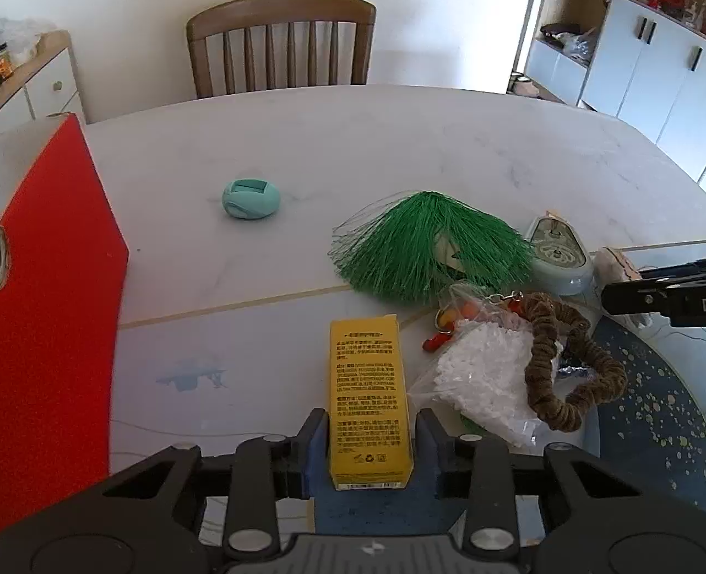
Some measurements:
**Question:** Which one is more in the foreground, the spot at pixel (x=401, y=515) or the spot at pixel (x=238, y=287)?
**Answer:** The spot at pixel (x=401, y=515)

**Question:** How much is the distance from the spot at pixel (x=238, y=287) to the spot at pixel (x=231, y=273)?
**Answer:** About 1.3cm

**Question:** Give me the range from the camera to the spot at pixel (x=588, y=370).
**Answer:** About 17.4cm

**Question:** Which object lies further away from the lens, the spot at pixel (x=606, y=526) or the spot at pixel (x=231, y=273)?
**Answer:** The spot at pixel (x=231, y=273)

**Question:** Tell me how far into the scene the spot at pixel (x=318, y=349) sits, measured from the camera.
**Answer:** About 21.3cm

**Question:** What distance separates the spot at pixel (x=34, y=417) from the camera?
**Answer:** About 11.0cm

